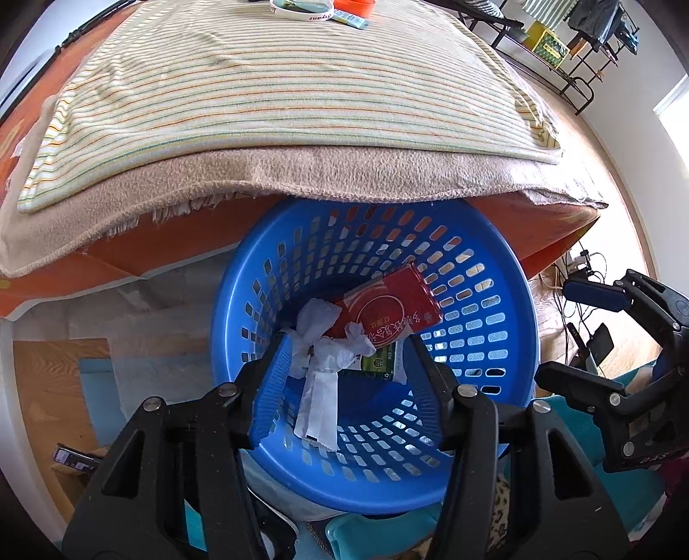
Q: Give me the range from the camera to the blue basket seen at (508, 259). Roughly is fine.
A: 20 centimeters
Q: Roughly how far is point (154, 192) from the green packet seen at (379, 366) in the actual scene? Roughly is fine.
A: 34 centimeters
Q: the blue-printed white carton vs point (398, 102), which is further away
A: I can't find the blue-printed white carton in this picture.
